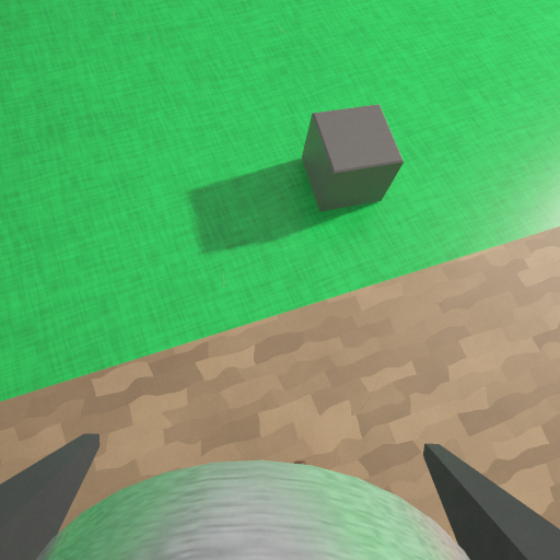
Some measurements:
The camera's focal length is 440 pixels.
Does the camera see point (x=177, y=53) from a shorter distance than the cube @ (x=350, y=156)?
nope
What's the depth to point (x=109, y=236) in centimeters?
Looks like 26.7 cm.
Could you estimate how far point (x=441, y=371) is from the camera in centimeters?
25.6 cm, roughly.
